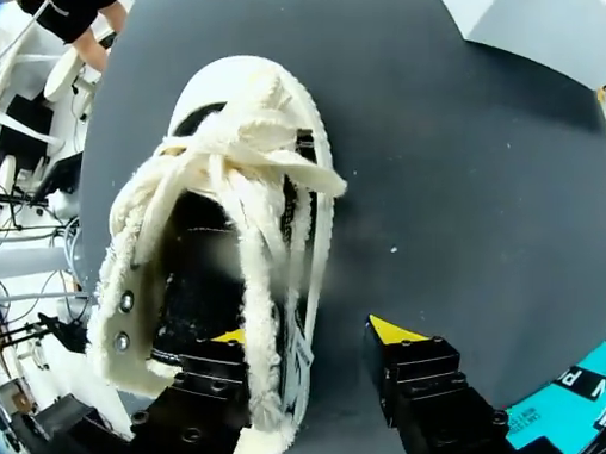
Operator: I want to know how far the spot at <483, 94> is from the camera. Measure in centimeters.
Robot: 15.0 cm
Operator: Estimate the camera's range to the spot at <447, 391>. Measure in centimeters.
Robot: 5.7 cm
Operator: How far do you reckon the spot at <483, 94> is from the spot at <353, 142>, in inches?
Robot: 5.1 in
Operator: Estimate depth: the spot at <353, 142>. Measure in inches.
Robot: 6.2 in
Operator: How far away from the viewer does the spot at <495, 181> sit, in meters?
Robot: 0.150 m
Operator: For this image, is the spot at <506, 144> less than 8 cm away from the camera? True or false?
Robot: false
